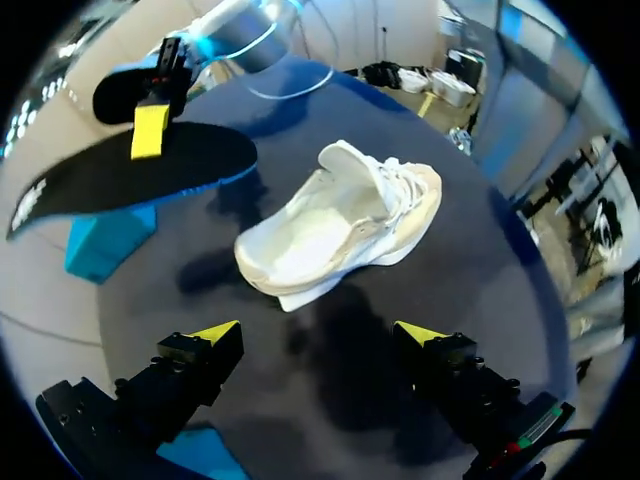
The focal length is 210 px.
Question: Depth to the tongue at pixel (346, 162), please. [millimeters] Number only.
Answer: 180

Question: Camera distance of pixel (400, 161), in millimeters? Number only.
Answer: 337

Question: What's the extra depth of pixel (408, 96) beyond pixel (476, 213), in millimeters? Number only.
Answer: 1293

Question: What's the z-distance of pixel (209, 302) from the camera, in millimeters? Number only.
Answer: 287

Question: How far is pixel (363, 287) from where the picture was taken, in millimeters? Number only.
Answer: 268

